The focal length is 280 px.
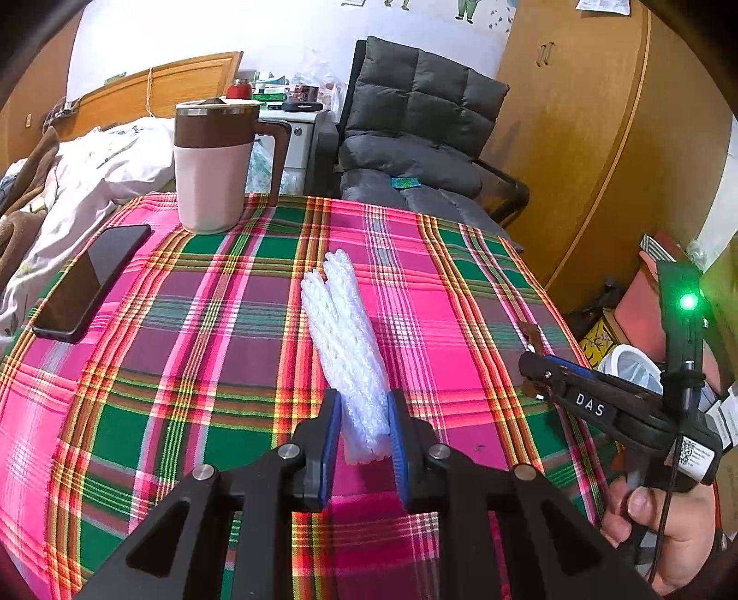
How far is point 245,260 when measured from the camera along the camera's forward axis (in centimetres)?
23.3

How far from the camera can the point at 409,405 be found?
0.558 ft

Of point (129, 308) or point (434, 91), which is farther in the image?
point (434, 91)

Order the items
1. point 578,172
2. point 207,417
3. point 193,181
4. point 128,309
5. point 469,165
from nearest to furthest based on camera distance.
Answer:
point 207,417, point 128,309, point 193,181, point 578,172, point 469,165

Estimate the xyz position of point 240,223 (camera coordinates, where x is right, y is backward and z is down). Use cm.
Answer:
(-13.6, -27.3, -10.8)

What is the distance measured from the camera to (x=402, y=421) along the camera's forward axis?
9.4 centimetres

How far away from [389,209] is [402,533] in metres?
0.36

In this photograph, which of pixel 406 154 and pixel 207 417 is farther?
pixel 406 154

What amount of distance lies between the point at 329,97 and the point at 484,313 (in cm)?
98.7

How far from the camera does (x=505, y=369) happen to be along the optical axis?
208 mm

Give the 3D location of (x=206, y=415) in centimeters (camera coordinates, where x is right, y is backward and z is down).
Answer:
(-8.9, -13.5, 5.1)

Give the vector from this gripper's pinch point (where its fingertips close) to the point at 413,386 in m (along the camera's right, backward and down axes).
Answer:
(0.031, -0.050, 0.006)

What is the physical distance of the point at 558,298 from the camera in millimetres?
592

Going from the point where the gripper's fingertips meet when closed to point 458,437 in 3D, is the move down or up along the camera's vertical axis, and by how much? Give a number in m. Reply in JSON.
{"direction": "down", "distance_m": 0.035}

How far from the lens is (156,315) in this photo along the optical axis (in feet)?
0.56

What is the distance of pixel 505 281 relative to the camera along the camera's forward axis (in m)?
0.31

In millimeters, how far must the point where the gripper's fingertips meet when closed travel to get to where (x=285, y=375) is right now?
60

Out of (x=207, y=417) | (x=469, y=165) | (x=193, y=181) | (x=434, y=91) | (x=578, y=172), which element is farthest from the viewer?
(x=469, y=165)

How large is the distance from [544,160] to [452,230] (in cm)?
49.5

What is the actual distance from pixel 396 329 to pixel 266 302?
0.330 ft

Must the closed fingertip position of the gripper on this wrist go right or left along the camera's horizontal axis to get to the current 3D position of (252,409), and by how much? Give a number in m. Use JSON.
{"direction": "left", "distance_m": 0.064}

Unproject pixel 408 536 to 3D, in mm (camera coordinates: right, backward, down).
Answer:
(21, -113, 107)

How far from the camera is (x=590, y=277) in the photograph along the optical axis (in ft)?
1.75

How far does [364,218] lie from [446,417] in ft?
0.84

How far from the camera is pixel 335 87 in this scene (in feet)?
2.50

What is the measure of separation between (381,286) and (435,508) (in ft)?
0.66

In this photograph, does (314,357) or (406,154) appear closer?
(314,357)
